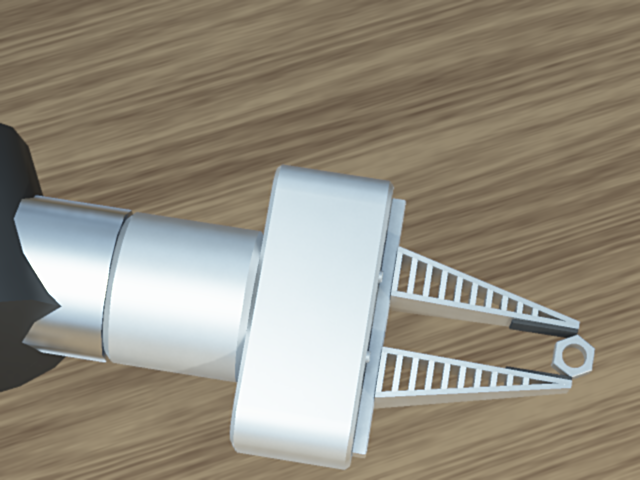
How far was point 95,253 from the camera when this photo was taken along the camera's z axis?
2.307 feet

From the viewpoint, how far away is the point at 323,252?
70.8 centimetres

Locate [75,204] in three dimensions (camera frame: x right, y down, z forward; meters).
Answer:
(-0.103, -0.015, 0.728)

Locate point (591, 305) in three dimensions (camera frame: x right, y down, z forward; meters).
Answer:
(0.170, 0.041, 1.086)

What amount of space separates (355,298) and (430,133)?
0.46 meters

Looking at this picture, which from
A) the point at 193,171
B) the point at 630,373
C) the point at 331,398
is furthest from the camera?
the point at 193,171

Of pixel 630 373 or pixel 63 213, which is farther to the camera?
pixel 630 373

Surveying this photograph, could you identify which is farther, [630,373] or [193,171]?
[193,171]

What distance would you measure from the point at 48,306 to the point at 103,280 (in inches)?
0.96

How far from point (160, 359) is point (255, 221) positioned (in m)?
0.41

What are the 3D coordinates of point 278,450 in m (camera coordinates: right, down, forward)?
(-0.017, 0.085, 0.700)

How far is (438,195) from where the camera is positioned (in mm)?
1124

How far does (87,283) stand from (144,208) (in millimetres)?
420

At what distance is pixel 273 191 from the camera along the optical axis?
716 mm

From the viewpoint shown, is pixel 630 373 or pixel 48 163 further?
pixel 48 163

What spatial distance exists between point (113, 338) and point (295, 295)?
0.251 ft

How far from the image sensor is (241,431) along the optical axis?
0.69 m

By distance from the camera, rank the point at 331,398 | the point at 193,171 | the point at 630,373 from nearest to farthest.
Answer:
the point at 331,398 < the point at 630,373 < the point at 193,171

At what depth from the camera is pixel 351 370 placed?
0.69 metres

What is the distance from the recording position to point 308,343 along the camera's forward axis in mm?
698

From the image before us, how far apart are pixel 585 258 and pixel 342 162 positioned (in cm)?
17.0

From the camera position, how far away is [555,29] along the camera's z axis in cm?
118.6

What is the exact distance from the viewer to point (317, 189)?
2.346 ft
